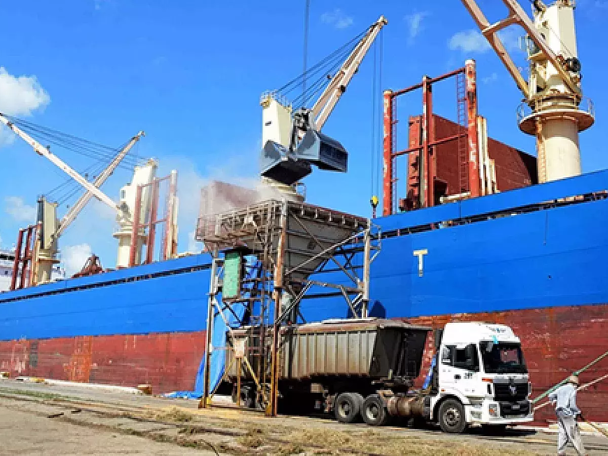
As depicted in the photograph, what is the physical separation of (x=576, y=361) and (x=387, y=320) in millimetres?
6051

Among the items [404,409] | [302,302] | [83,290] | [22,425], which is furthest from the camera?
[83,290]

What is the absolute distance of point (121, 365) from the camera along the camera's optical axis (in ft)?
127

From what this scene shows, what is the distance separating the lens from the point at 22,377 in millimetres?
49715

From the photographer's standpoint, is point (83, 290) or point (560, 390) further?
point (83, 290)

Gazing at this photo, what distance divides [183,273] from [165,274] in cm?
275

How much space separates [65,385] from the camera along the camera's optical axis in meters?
40.6

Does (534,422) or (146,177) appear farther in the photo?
(146,177)

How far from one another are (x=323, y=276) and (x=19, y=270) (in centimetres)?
6387

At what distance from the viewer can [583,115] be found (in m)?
25.8

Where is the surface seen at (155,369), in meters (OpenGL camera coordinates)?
(-9.14, -8.70, -35.66)

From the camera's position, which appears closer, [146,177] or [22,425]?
[22,425]

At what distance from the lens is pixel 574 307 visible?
1911 cm

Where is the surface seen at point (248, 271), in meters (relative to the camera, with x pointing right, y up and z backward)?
(-3.09, -2.42, -31.97)

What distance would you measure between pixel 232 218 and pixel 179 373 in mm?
13582

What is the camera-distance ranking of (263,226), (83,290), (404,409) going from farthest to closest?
(83,290) → (263,226) → (404,409)

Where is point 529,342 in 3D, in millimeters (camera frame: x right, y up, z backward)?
(7720, -3929, -20058)

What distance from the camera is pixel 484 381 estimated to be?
15392 mm

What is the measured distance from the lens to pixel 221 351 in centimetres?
2786

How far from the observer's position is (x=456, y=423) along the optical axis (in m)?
15.8

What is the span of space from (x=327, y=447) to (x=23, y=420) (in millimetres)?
9024

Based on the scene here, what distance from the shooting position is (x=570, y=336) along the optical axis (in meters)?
19.0

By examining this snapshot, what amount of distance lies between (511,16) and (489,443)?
20.2 metres
